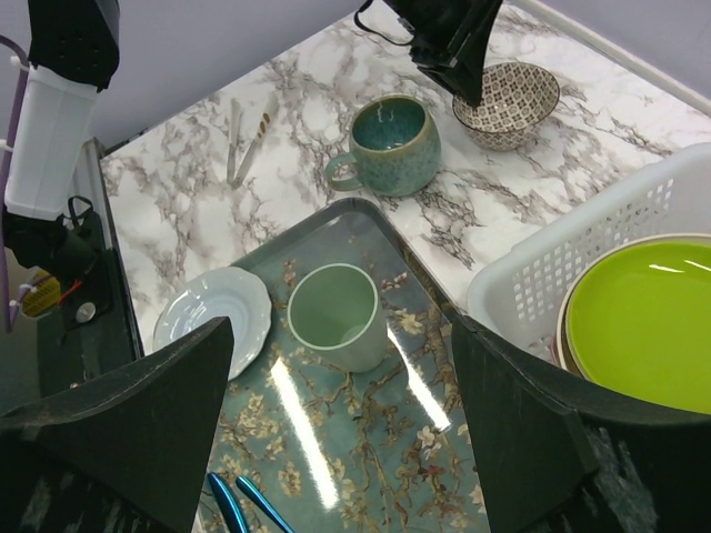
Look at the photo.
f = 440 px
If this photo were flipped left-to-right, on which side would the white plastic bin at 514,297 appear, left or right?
Left
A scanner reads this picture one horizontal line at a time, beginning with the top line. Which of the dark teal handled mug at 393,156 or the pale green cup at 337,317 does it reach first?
The dark teal handled mug
